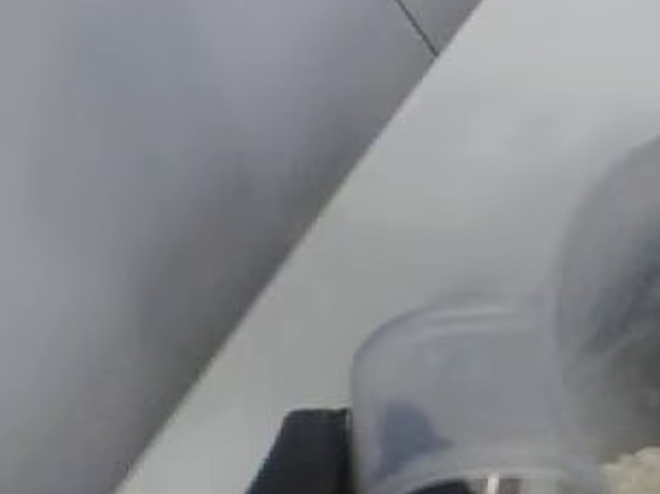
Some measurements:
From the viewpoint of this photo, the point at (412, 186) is 46 cm away.
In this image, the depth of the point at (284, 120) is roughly 54 cm.
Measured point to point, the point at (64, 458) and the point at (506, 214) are 24 cm apart.
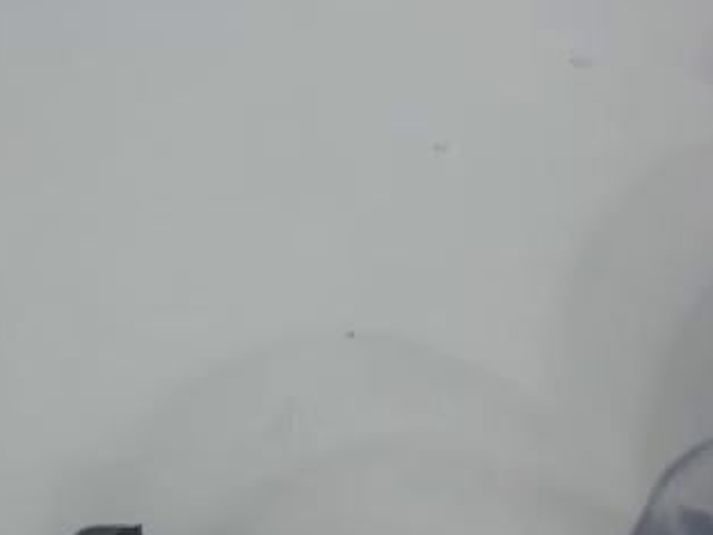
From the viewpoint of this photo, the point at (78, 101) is 26 cm away.
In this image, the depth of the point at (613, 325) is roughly 23 cm.
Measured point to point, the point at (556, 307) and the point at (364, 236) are 4 cm apart.
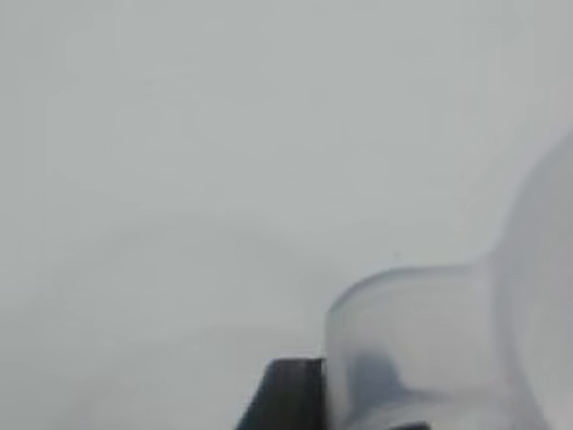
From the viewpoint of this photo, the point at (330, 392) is 11 cm away.
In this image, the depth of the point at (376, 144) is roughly 27 cm.
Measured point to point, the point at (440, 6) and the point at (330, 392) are 22 cm apart.
